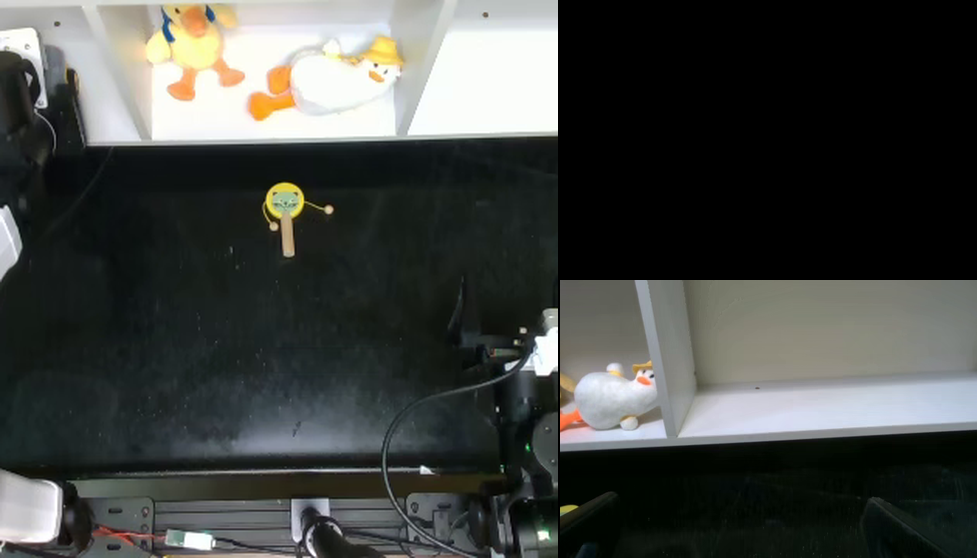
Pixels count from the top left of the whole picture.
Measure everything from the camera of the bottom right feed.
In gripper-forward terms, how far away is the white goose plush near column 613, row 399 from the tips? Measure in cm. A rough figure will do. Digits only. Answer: 21
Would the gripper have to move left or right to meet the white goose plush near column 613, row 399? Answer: left
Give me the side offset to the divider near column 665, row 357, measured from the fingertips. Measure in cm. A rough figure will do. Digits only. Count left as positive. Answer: 9
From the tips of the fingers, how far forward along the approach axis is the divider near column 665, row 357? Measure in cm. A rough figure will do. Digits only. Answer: 21
